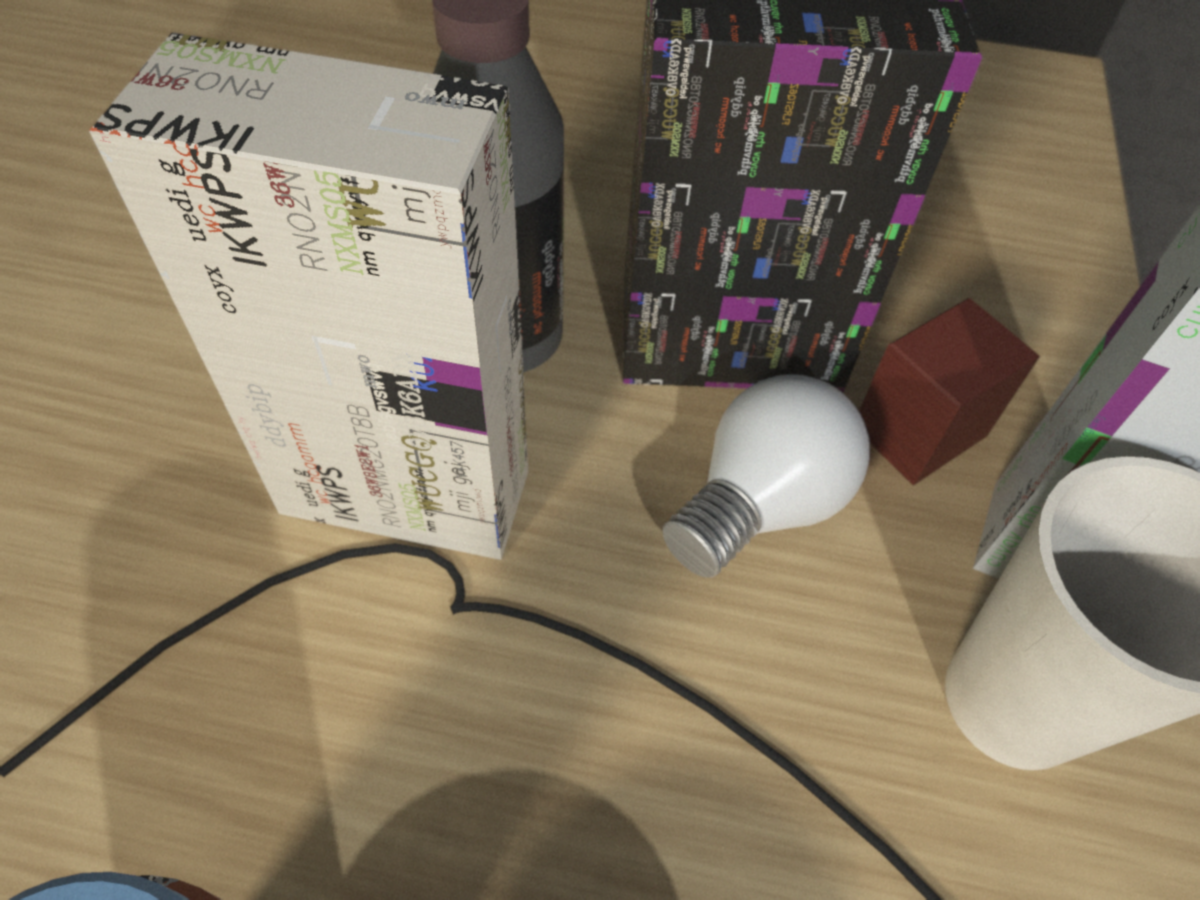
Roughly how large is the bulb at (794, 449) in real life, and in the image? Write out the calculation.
Actual span ≈ 7.1 cm
Edges: (683, 506), (860, 416)
Span in the image = √((860 - 683)² + (506 - 416)²) = 199 px
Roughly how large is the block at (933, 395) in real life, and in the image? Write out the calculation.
Actual span ≈ 6.8 cm
Edges: (883, 456), (995, 320)
Span in the image = √((995 - 883)² + (456 - 320)²) = 176 px
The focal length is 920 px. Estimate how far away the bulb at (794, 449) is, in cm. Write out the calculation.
Distance from the camera = focal length × actual span / span in the image = 920 × 7.1 / 199 = 32.8 cm
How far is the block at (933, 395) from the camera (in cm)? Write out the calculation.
Distance from the camera = focal length × actual span / span in the image = 920 × 6.8 / 176 = 35.5 cm
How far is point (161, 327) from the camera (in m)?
0.41
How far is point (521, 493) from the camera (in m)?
0.36
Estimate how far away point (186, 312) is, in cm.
26.2
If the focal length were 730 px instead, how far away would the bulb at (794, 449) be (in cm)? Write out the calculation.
Distance from the camera = focal length × actual span / span in the image = 730 × 7.1 / 199 = 26.0 cm
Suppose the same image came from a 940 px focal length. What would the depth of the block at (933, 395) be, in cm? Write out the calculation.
Distance from the camera = focal length × actual span / span in the image = 940 × 6.8 / 176 = 36.3 cm
